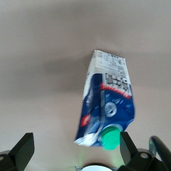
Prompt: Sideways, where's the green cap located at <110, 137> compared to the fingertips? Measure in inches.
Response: right 1.7 inches

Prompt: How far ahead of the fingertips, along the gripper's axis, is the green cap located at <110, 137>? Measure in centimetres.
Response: about 2.8 centimetres

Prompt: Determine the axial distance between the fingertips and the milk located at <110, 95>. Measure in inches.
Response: about 1.7 inches

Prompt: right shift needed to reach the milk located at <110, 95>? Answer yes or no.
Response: yes

